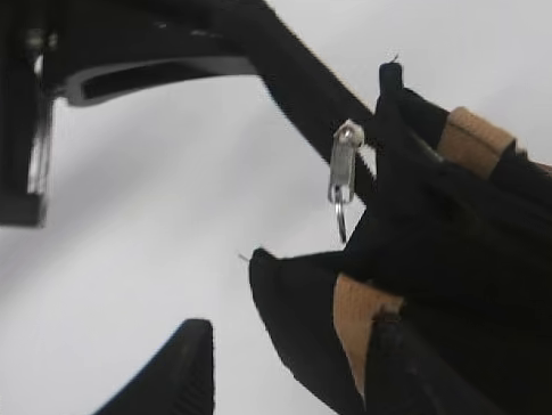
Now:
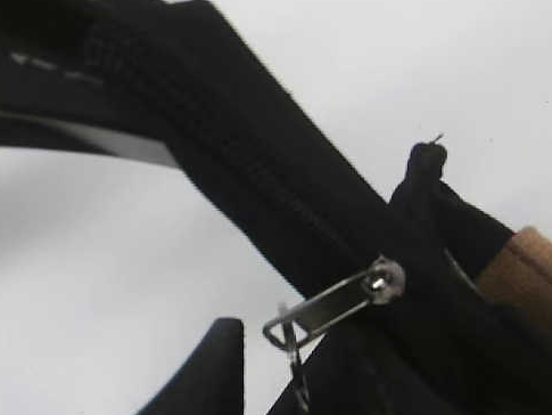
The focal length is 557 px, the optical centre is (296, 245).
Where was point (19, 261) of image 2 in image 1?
[119, 220]
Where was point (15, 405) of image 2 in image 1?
[139, 322]
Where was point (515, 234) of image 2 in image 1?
[449, 113]
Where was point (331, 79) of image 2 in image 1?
[335, 28]
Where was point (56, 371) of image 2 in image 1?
[163, 294]
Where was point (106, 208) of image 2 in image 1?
[175, 168]
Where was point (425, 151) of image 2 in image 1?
[387, 68]
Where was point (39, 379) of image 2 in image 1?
[152, 301]
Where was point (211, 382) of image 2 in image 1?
on the gripper
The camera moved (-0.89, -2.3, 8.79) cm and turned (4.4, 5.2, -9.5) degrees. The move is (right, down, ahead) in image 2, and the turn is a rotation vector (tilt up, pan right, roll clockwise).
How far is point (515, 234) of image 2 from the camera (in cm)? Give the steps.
Same point in image 1: (449, 113)
Lens distortion: small
With the camera's turn undone = (449, 113) rotated by (-4.4, -5.2, 9.5) degrees = (410, 181)
Shift in x = 410 - 515 = -105 px
Pixels from centre = 410 - 296 = 114 px
Depth = (focal length * move right - pixels from centre * move ahead) / shift = (557 * (-0.89) - 114 * 8.79) / (-105) = (-495.73 - 1002.06) / (-105) = -1497.79 / (-105) = 14.3 cm
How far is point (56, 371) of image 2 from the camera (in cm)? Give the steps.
Same point in image 1: (163, 294)
Lens distortion: small
With the camera's turn undone = (163, 294) rotated by (-4.4, -5.2, 9.5) degrees = (97, 311)
Shift in y = 311 - 371 = -60 px
Pixels from centre = 311 - 245 = 66 px
Depth = (focal length * move down - pixels from centre * move ahead) / shift = (557 * (-2.3) - 66 * 8.79) / (-60) = (-1281.1 - 580.14) / (-60) = -1861.24 / (-60) = 31.0 cm
